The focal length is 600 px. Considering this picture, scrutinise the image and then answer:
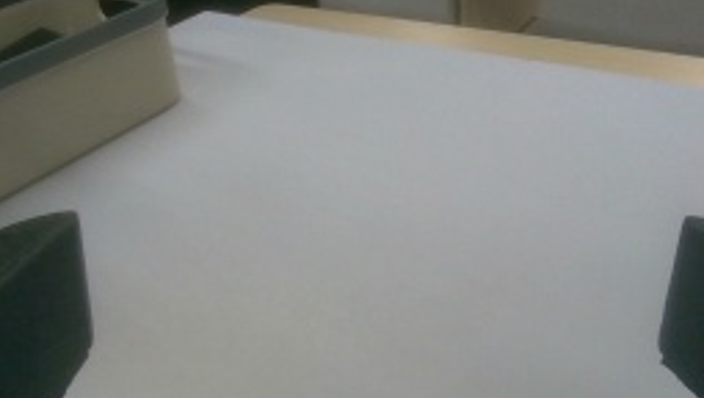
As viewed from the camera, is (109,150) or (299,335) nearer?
(299,335)

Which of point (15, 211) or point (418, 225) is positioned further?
point (15, 211)

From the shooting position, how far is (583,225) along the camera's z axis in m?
0.324

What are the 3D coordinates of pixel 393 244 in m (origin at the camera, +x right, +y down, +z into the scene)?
(0.022, 0.025, 0.328)

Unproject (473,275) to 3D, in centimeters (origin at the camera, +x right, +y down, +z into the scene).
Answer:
(6.0, 3.7, 30.2)

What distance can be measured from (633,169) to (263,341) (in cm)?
23.5

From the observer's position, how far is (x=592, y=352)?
0.844 feet

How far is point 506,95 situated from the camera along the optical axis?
45.3 centimetres

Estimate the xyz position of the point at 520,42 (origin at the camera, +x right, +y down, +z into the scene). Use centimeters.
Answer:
(15.9, -14.8, 57.8)

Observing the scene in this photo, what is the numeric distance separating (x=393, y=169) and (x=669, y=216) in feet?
0.511

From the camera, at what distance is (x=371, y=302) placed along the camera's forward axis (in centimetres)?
29.3

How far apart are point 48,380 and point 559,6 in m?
2.576

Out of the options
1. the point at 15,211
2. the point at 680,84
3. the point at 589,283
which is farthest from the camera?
the point at 680,84

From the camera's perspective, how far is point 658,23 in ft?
7.213

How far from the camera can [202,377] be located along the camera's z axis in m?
0.265

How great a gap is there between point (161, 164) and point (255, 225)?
113mm

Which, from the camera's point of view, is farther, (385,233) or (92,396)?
(385,233)

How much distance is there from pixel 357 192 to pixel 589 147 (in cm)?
14.8

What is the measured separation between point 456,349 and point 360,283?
62mm

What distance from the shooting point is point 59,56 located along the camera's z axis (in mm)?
399

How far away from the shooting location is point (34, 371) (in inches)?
2.84

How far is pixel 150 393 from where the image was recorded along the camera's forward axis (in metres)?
0.260

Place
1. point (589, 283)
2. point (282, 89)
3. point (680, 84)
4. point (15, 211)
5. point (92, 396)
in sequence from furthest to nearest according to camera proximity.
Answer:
point (282, 89) → point (680, 84) → point (15, 211) → point (589, 283) → point (92, 396)
